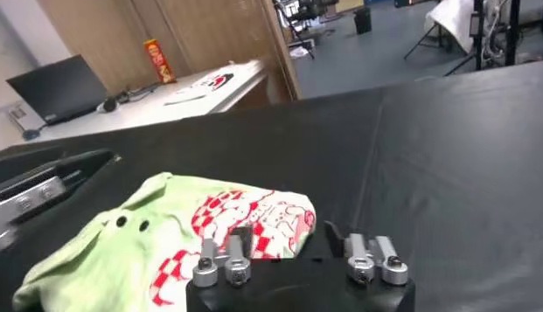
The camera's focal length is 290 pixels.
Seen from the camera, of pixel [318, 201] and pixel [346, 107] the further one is pixel [346, 107].
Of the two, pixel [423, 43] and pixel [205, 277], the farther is pixel [423, 43].
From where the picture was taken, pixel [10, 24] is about 289.8 cm away.
